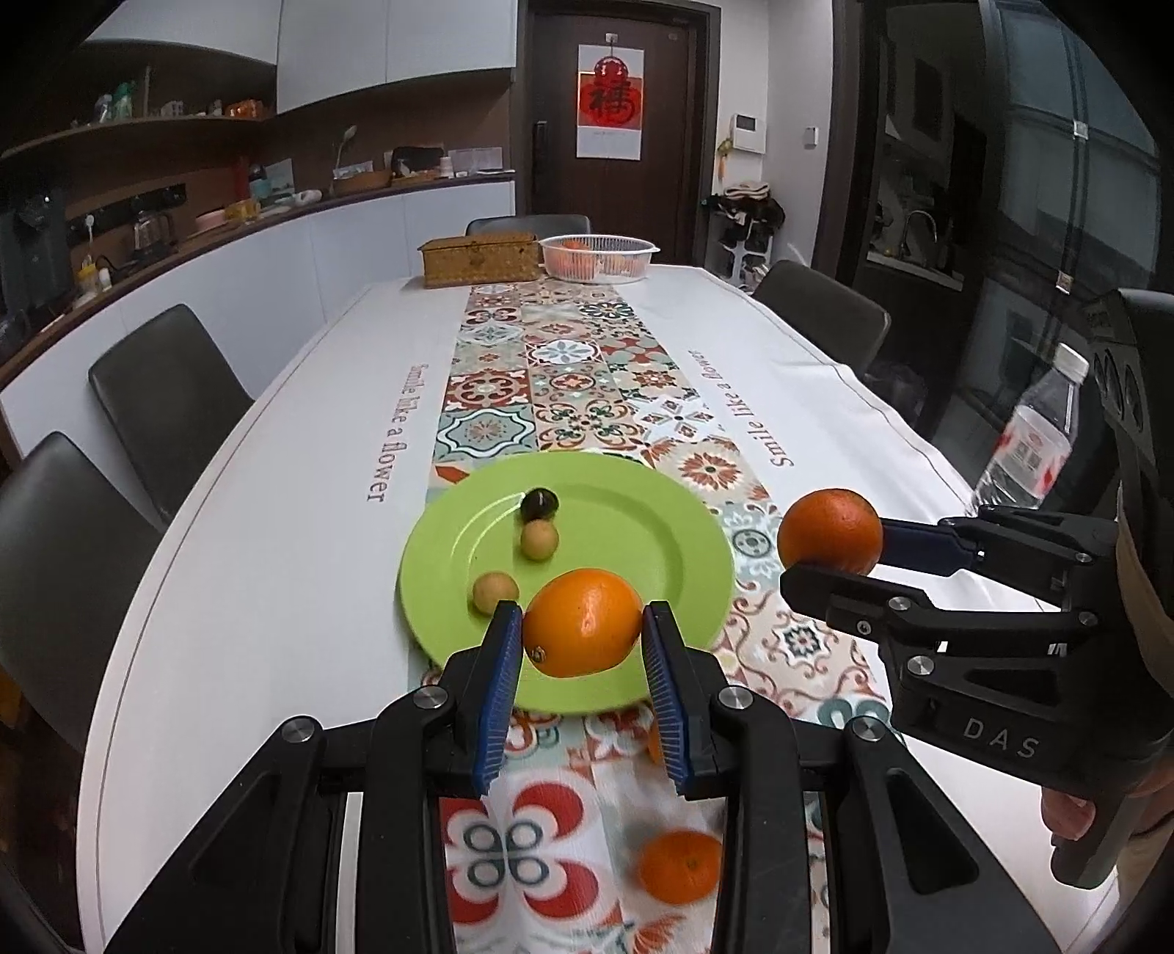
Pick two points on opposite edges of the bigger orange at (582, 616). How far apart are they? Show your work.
Actual size ≈ 2.8 cm
Edge pixels: (582, 569), (582, 674)
Size in pixels = 674 - 569 = 105 px
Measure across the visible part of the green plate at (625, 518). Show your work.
Actual size ≈ 22.3 cm
Edge pixels: (401, 562), (728, 543)
Size in pixels = √((728 - 401)² + (562 - 543)²) = 328 px
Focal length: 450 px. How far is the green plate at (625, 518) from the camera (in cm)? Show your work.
Distance = focal length × actual size / size in pixels = 450 × 22.3 / 328 = 30.6 cm
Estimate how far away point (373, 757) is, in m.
0.057
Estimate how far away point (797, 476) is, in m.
0.395
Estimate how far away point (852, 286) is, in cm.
156.6
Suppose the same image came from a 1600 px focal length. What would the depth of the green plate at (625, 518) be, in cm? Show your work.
Distance = focal length × actual size / size in pixels = 1600 × 22.3 / 328 = 108.8 cm
